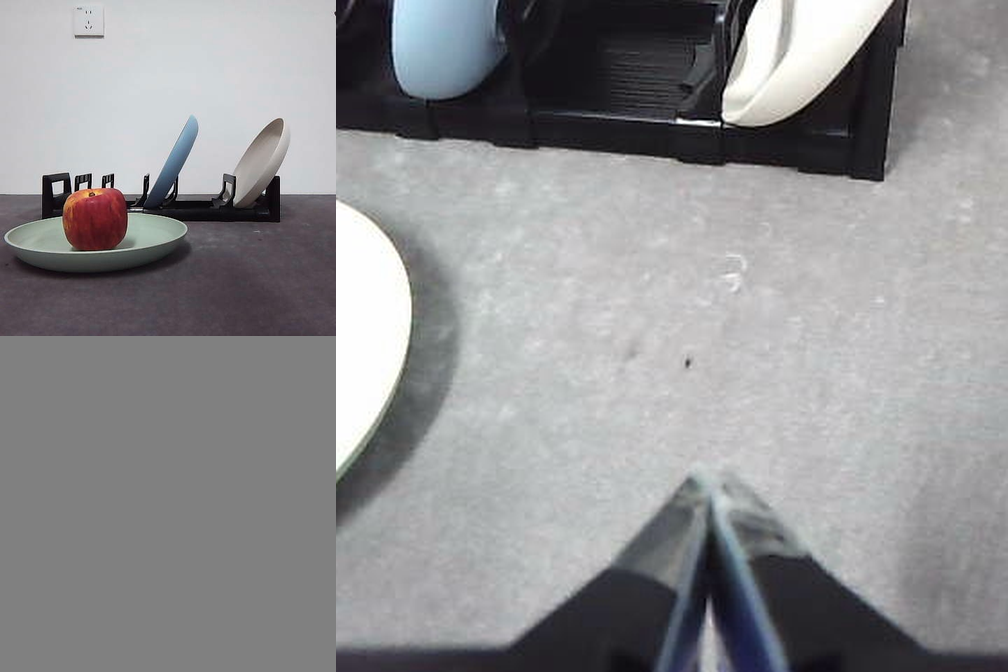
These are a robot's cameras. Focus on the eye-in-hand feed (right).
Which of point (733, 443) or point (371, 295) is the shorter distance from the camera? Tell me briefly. Point (733, 443) is nearer.
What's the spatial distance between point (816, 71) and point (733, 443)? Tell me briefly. I'd say 14.6 cm.
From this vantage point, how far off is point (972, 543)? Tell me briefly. Roughly 27.3 cm from the viewpoint.
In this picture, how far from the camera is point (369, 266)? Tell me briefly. Around 36.2 cm.
